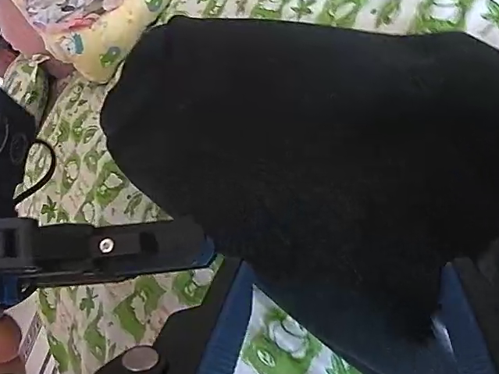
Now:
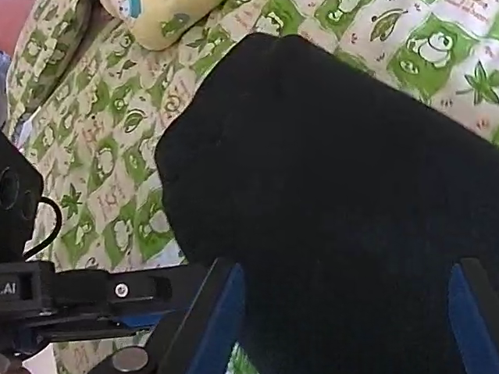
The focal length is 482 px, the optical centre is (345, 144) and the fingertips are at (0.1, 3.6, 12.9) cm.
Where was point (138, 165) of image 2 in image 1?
[96, 160]
